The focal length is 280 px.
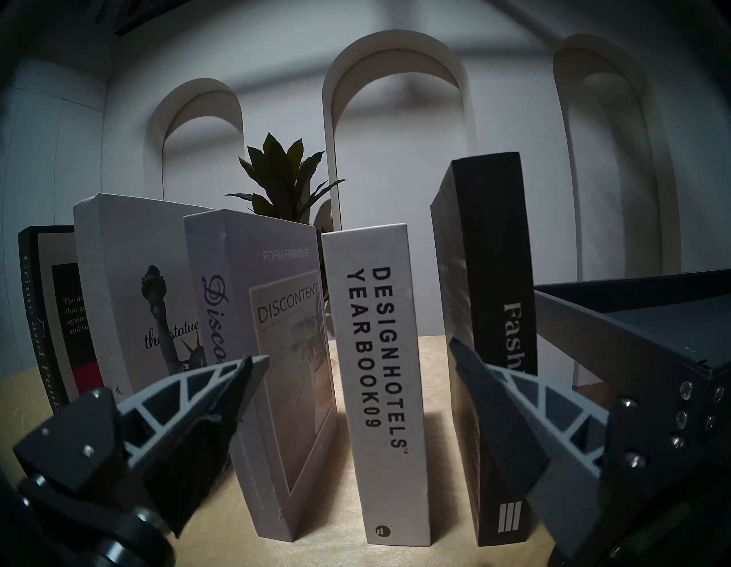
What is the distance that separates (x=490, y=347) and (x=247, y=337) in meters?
0.136

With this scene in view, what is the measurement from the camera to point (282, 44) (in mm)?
1424

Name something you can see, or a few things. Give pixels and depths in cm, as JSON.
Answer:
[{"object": "Yearbook", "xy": [380, 356], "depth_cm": 15.4}]

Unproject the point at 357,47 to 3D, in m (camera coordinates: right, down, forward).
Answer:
(-0.024, -1.367, 1.427)

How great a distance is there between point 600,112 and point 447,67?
1.005 m

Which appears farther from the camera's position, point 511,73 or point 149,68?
point 149,68

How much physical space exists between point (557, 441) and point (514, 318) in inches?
3.33

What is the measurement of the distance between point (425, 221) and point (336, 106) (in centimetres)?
89.8

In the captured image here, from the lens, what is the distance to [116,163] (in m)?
1.648

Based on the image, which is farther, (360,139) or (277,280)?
(360,139)

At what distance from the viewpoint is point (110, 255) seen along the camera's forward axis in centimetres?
17.1

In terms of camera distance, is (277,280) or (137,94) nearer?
(277,280)

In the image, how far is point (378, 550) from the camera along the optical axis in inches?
6.67

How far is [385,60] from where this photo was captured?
154.1cm

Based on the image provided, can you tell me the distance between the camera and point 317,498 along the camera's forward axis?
0.737 ft

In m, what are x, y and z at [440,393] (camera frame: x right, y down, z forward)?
(0.110, 0.153, 0.381)

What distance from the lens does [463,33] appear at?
128.9 centimetres

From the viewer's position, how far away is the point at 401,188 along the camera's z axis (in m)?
1.625
